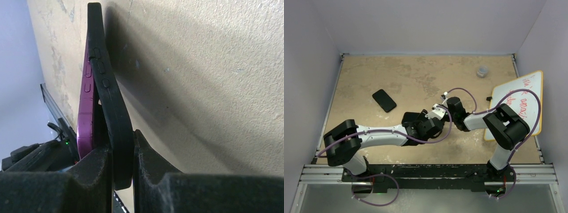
Input: Say the depth of the spot at pixel (18, 108).
Output: 65.2 centimetres
Input: Say the depth of the spot at pixel (118, 129).
Output: 10.5 centimetres
Input: Say the depth of the spot at pixel (197, 84).
Output: 13.5 centimetres
Input: Say the depth of the black phone case seen at (110, 88).
Output: 11.8 centimetres
Input: Say the depth of the purple phone seen at (86, 113).
Output: 11.0 centimetres
Input: Say the depth of the spot at pixel (76, 121).
Output: 42.7 centimetres
Input: Would the spot at pixel (59, 144) be more than 30 centimetres from the camera in this shot? Answer yes or no.
Output: yes
